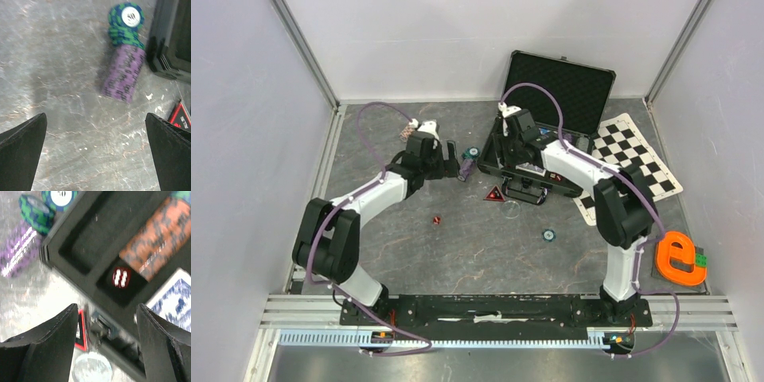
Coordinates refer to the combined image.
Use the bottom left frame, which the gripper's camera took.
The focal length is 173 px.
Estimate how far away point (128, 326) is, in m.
0.177
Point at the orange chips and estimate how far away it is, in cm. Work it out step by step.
Pixel: (160, 235)
Endpoints: (132, 268), (188, 206)
Span in the image = √((188 - 132)² + (268 - 206)²) = 84 px
Actual span ≈ 6.8 cm
Distance from the camera = focal length × actual span / span in the image = 173 × 6.8 / 84 = 14.0 cm
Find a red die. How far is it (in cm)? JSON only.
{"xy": [121, 277], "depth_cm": 17.7}
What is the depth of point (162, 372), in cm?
7.8
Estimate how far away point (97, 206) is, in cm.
17.7
